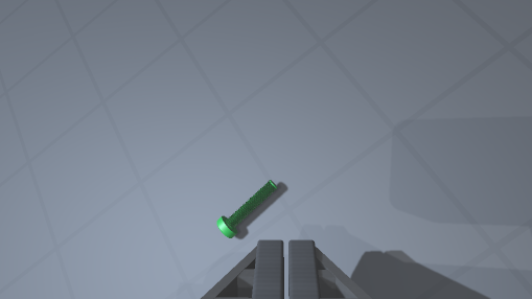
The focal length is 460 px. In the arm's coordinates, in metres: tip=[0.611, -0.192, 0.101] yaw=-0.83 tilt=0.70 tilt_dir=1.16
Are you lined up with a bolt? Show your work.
Bolt: pixel (245, 210)
Where the gripper would land if lowered vertically: (318, 261)
Error right in the image ≈ -0.022 m
Error up in the image ≈ 0.016 m
Image right, in the arm's axes = (cos(yaw), sin(yaw)) = (cos(-0.83), sin(-0.83)) = (0.675, -0.738)
Image up, in the arm's axes = (-sin(yaw), cos(yaw)) = (0.738, 0.675)
Move = error right × image right + error up × image up = -0.022 × (0.675, -0.738) + 0.016 × (0.738, 0.675) = (-0.003, 0.027) m
Target = tip + move = (0.611, -0.192) + (-0.003, 0.027) = (0.608, -0.165) m
Length of the move = √((-0.003)² + 0.027²) = 0.027 m
Lined up (within 0.02 m)? 0.027 ≥ 0.02, so no
